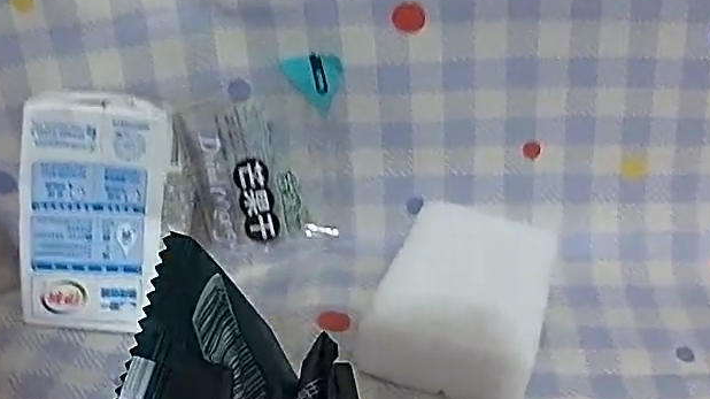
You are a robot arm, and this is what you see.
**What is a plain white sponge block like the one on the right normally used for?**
Wiping and cleaning surfaces

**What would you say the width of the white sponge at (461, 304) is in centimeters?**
7.0 cm.

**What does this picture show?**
A white and blue carton, a clear plastic packet, a dark wrapper, a small teal piece and a white block lie on a checked cloth with coloured dots.

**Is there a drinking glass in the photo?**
No, there isn't one.

